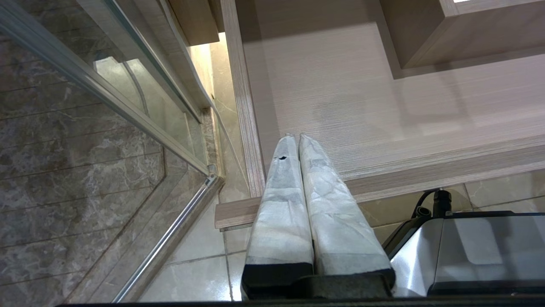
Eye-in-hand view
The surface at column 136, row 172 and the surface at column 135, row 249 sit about 15.1cm from each other.
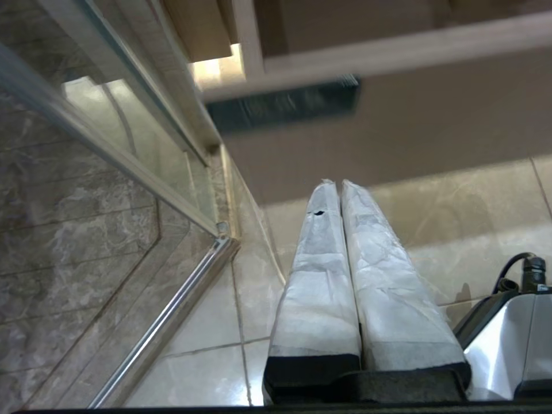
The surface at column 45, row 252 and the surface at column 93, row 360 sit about 17.9cm from each other.
